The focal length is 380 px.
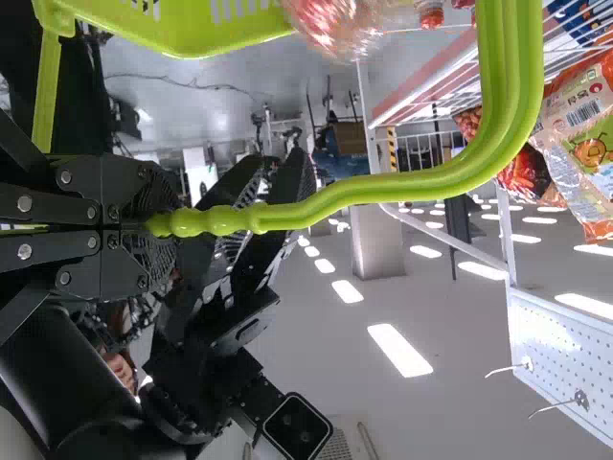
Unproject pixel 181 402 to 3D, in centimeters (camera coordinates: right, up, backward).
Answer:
(-8.2, -11.6, -24.6)

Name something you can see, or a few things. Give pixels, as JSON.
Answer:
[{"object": "basket handle", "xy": [383, 197]}]

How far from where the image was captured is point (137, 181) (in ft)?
0.535

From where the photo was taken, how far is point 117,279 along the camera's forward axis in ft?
0.509

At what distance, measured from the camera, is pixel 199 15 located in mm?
324

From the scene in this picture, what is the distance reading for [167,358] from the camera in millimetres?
252

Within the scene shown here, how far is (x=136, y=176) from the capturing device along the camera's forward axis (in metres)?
0.163

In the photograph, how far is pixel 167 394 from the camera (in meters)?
0.247

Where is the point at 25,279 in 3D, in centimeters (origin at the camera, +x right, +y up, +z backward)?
(-9.2, -1.7, -12.2)

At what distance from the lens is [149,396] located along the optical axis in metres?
0.253

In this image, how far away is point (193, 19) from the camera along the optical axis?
324 millimetres
